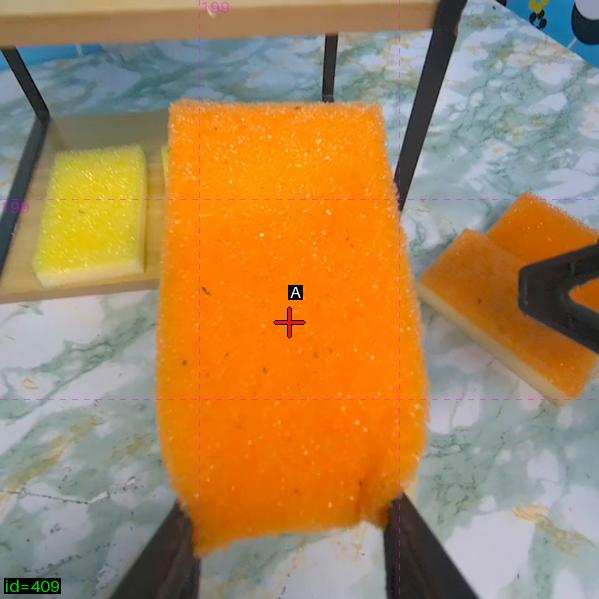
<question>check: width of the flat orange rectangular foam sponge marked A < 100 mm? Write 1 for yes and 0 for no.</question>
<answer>1</answer>
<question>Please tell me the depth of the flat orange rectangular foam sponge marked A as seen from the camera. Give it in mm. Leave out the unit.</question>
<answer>99</answer>
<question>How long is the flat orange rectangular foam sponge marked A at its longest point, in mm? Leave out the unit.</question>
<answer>113</answer>
